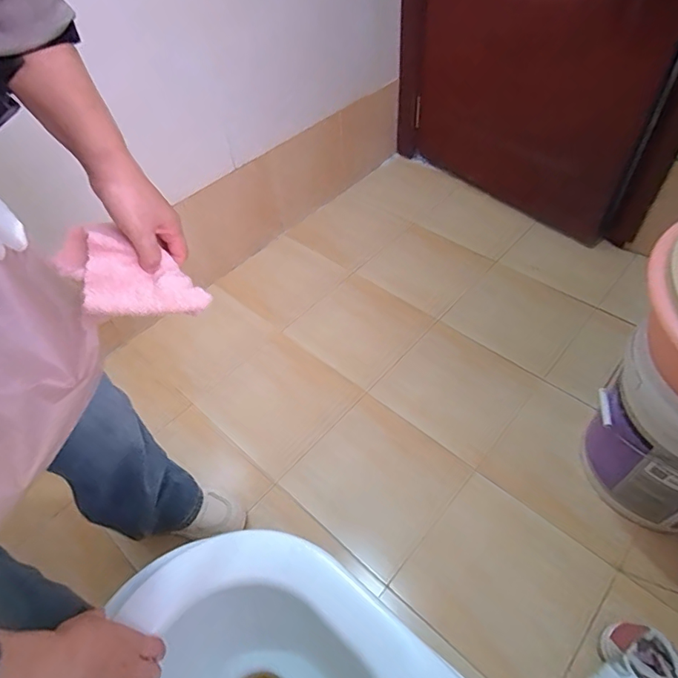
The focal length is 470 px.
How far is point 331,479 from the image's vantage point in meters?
1.009

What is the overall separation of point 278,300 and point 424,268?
1.475 feet

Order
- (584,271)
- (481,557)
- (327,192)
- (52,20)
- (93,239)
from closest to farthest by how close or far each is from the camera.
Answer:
(52,20)
(93,239)
(481,557)
(584,271)
(327,192)

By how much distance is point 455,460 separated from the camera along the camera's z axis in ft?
3.365

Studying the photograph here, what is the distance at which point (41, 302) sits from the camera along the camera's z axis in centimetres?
53.8

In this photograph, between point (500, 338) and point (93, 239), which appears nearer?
point (93, 239)

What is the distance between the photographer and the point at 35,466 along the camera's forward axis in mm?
485

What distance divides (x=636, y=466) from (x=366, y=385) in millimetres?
574

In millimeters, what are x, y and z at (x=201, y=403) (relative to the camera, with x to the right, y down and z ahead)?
(-334, 156, 1143)

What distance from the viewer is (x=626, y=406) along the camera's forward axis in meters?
0.796

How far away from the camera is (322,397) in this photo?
44.73 inches

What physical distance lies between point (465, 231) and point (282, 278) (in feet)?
1.998

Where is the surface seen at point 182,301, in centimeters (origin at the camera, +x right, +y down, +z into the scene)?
(-15.6, -3.7, 46.9)

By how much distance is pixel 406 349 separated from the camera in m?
1.251

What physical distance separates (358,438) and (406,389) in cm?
18.5

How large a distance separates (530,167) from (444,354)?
0.774 m

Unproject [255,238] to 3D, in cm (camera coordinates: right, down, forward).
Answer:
(-25.5, -30.7, 143.7)

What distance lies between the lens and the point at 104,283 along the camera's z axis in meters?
0.449

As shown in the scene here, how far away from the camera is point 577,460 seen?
3.335 ft

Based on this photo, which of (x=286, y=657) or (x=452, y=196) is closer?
(x=286, y=657)

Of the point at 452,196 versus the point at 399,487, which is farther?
the point at 452,196

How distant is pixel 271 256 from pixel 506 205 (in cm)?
82.5

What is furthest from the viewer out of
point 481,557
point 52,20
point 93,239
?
point 481,557
